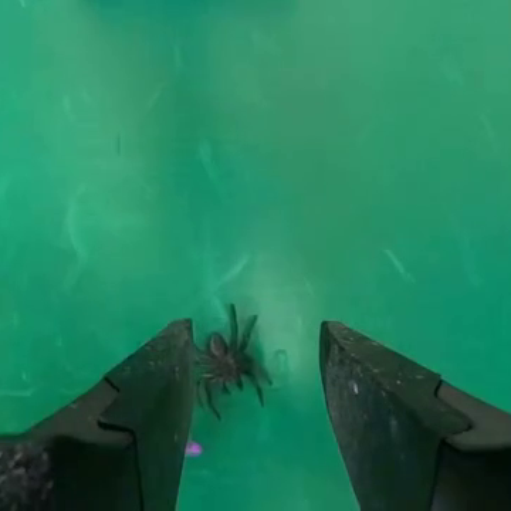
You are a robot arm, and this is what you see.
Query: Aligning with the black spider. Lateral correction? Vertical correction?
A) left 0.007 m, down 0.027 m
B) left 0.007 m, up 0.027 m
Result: A
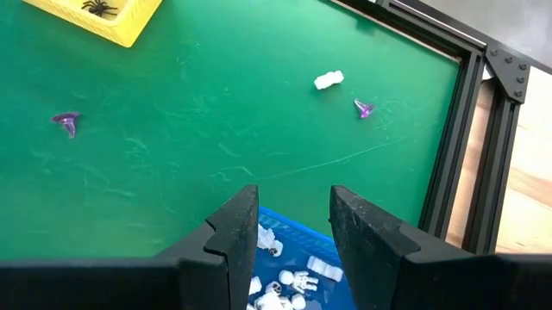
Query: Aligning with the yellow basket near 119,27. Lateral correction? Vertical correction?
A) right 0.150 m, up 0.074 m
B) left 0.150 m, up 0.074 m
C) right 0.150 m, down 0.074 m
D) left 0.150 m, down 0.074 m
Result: B
